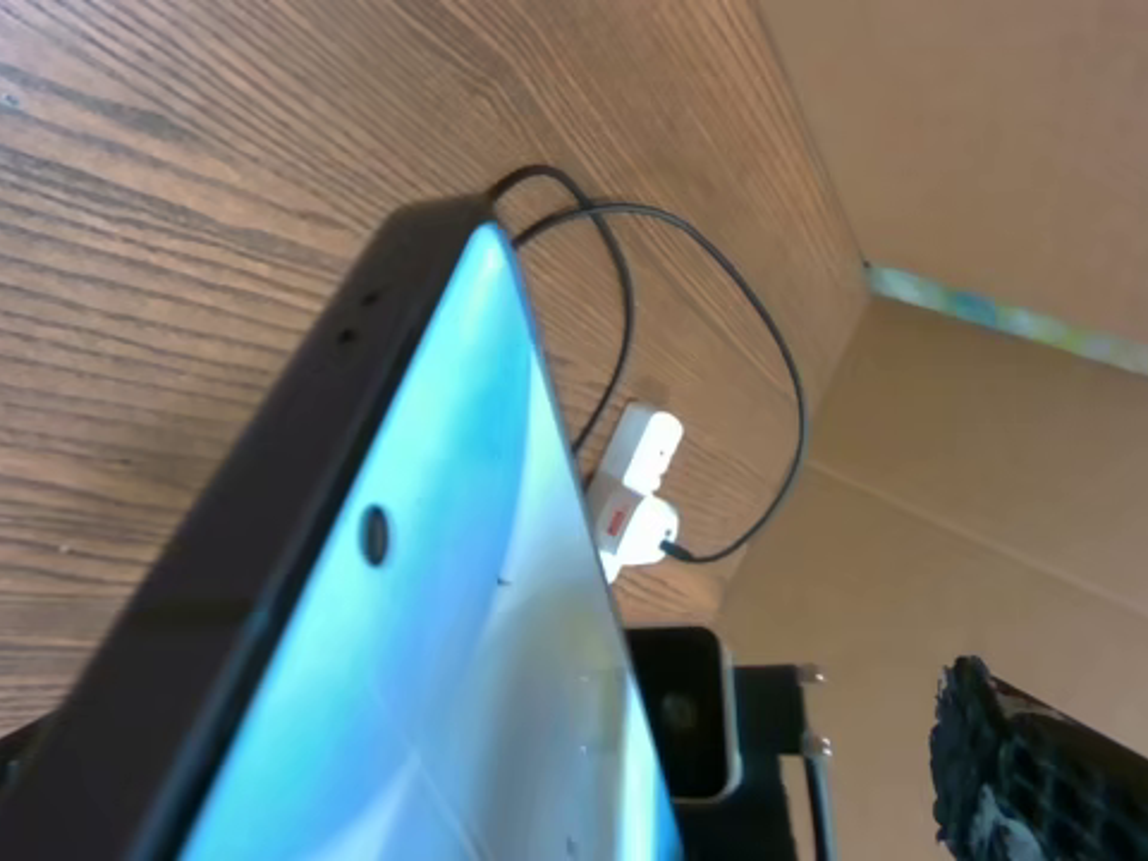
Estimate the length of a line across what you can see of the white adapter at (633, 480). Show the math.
True size ≈ 11.2 cm
Opposite edges: (630, 564), (637, 404)
Size in pixels = √((637 − 630)² + (564 − 404)²) = 160 px
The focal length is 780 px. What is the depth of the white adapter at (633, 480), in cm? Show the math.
Distance = focal length × true size ÷ size in pixels = 780 × 11.2 ÷ 160 = 54.6 cm
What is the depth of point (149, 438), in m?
0.289
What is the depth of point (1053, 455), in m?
0.775
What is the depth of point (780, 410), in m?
0.812
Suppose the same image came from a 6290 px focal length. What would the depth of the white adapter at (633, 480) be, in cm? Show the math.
Distance = focal length × true size ÷ size in pixels = 6290 × 11.2 ÷ 160 = 440.3 cm
